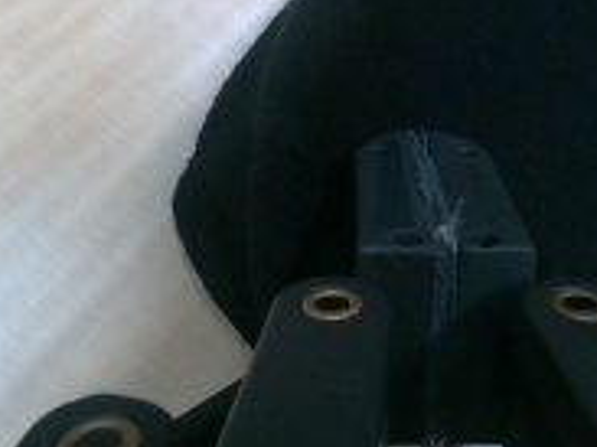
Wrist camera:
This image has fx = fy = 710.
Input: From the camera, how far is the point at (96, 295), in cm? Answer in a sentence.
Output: The point at (96, 295) has a depth from the camera of 10.7 centimeters.
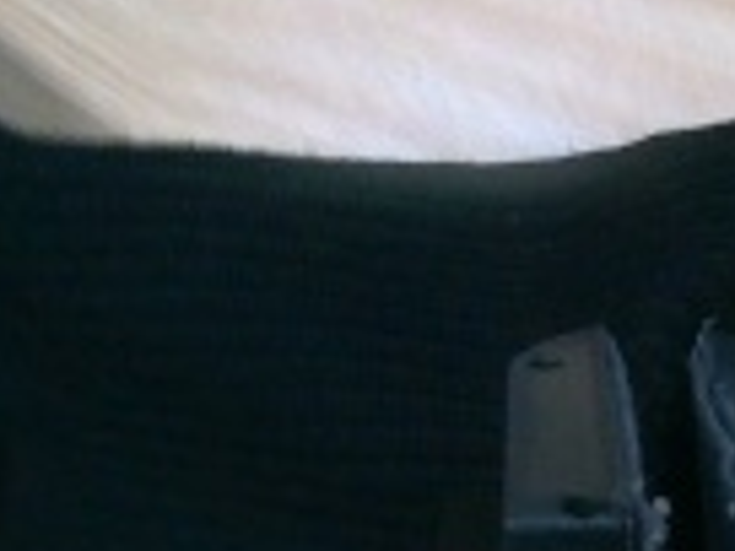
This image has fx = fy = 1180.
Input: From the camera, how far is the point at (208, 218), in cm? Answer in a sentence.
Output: The point at (208, 218) has a depth from the camera of 17.1 centimeters.
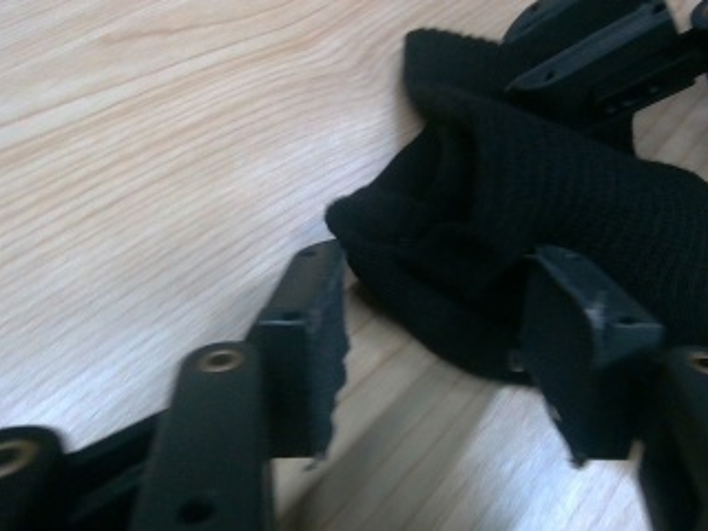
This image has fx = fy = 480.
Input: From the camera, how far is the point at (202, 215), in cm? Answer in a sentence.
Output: The point at (202, 215) has a depth from the camera of 11.7 centimeters.
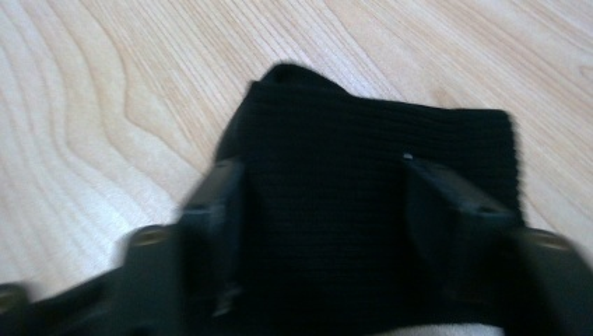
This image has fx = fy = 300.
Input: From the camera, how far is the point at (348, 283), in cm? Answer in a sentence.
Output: The point at (348, 283) has a depth from the camera of 8.7 centimeters.
